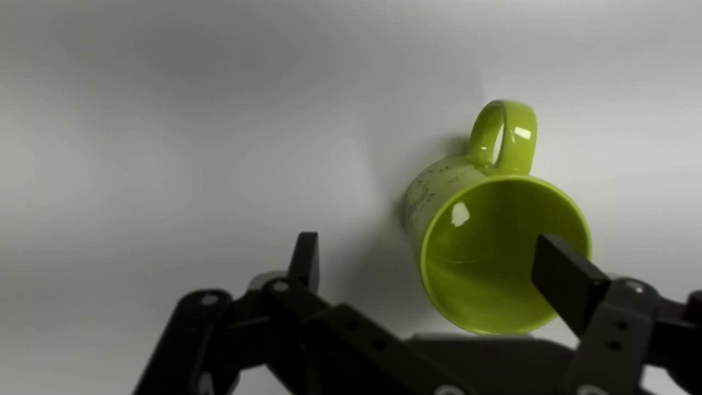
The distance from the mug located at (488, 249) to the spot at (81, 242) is 12 inches.
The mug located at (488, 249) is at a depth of 11 inches.
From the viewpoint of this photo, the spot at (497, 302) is 9 inches away.
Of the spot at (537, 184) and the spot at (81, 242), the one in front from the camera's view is the spot at (537, 184).
